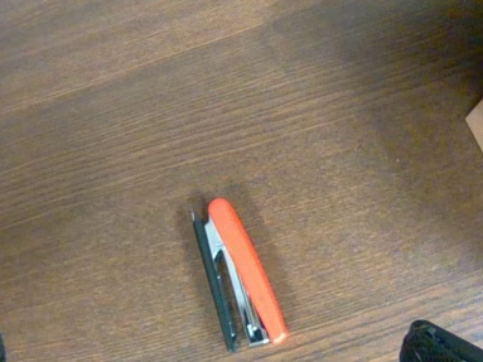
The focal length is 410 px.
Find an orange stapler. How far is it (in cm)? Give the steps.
Location: (223, 240)
Edges: (211, 201), (259, 345)
Span in the image = √((259 - 211)² + (345 - 201)²) = 152 px
Actual span ≈ 10.0 cm
Depth = focal length × actual span / span in the image = 410 × 10.0 / 152 = 27.0 cm
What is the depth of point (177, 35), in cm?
35.9
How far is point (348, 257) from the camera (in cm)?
28.0
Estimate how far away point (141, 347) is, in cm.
29.5
